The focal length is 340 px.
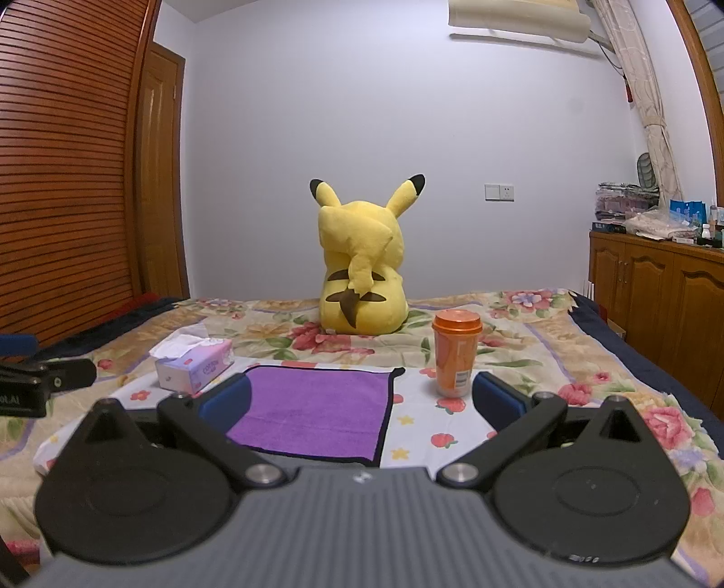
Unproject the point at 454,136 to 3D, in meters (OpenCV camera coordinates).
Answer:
(0.501, -0.894, 1.666)

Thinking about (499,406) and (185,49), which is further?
(185,49)

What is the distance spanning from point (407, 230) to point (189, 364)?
148.4 centimetres

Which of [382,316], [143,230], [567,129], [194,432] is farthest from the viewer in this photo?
[567,129]

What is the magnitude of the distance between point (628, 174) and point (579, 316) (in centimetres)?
141.5

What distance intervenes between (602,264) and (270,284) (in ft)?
6.456

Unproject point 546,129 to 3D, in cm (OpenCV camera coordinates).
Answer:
(105.7, -97.6, 155.9)

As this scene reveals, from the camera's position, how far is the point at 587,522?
1.40 inches

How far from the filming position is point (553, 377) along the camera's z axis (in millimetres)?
577

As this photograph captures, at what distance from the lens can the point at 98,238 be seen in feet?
2.644

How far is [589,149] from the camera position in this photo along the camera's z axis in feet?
5.003

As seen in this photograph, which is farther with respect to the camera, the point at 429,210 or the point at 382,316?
the point at 429,210

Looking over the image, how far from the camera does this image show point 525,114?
1.566 meters

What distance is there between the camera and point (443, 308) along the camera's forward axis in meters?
1.056

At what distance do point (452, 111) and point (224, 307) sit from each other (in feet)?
5.107

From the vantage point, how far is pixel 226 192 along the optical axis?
6.236ft

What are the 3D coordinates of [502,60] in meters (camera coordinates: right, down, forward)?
(0.825, -1.417, 1.503)

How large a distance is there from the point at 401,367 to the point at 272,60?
2.039 meters

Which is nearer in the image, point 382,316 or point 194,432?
point 194,432

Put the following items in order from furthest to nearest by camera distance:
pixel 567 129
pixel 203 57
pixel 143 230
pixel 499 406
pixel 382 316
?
1. pixel 203 57
2. pixel 567 129
3. pixel 143 230
4. pixel 382 316
5. pixel 499 406

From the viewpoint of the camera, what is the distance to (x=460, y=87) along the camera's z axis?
5.217 ft

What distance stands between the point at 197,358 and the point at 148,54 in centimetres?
121.0

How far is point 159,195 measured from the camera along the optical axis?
5.618 feet
